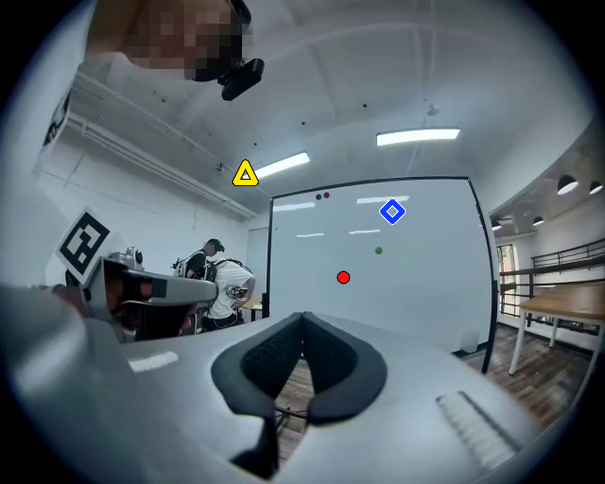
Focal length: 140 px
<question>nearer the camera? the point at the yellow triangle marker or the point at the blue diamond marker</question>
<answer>Going with the point at the blue diamond marker.</answer>
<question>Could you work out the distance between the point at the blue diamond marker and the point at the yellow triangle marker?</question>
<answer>Around 3.30 m, point to point.</answer>
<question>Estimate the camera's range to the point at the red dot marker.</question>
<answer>The camera is 0.61 m from the point at the red dot marker.</answer>
